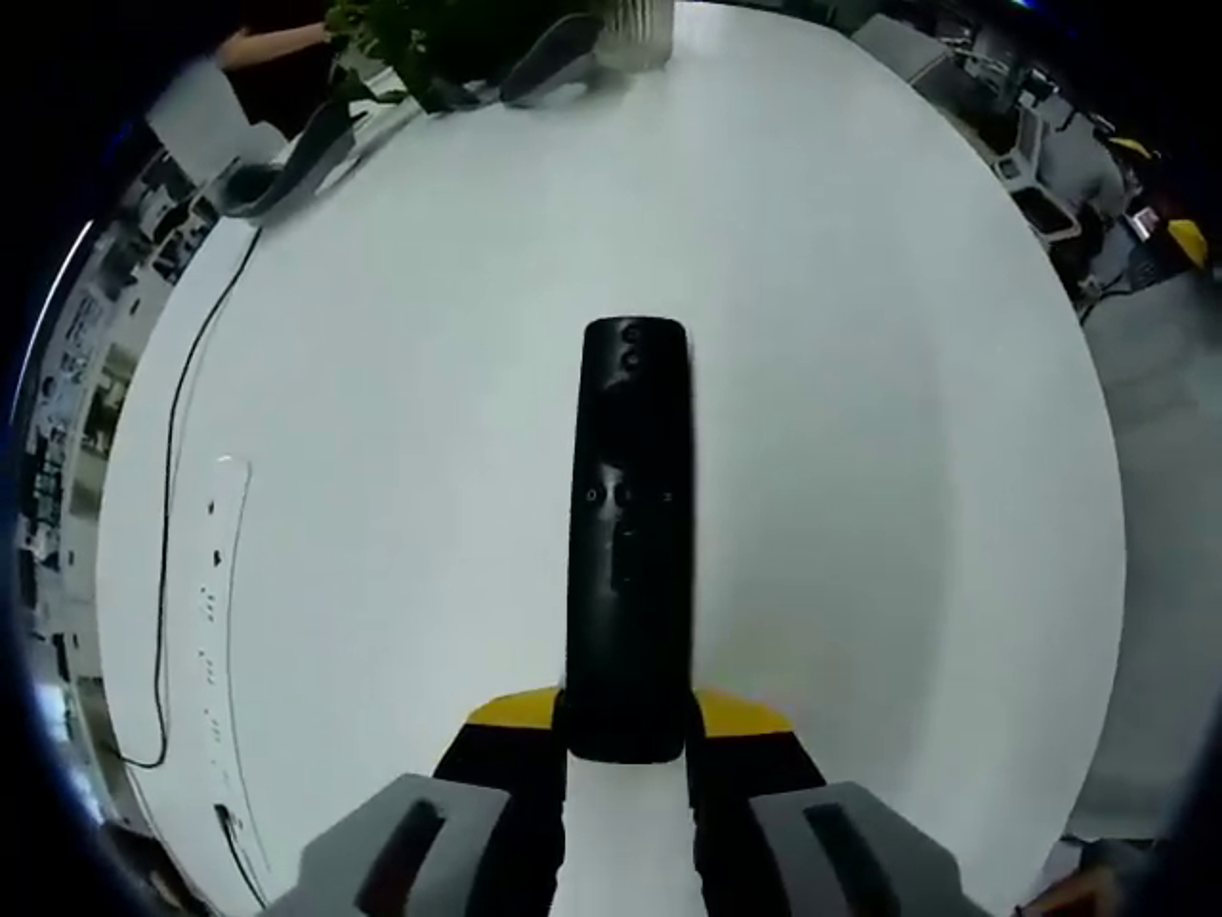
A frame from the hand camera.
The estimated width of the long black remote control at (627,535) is thirty-seven millimetres.
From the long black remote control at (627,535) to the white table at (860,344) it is one hundred thirty-eight millimetres.
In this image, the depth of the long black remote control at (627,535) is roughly one hundred sixteen millimetres.
